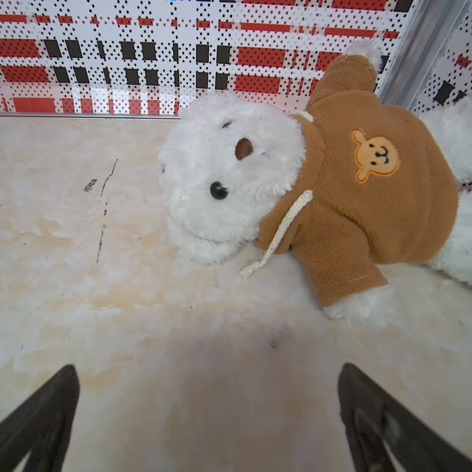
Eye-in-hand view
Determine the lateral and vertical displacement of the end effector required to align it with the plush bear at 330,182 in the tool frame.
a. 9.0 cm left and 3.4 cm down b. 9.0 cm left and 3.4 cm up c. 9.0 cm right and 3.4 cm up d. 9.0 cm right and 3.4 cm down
c
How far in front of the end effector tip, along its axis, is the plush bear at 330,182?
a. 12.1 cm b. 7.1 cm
a
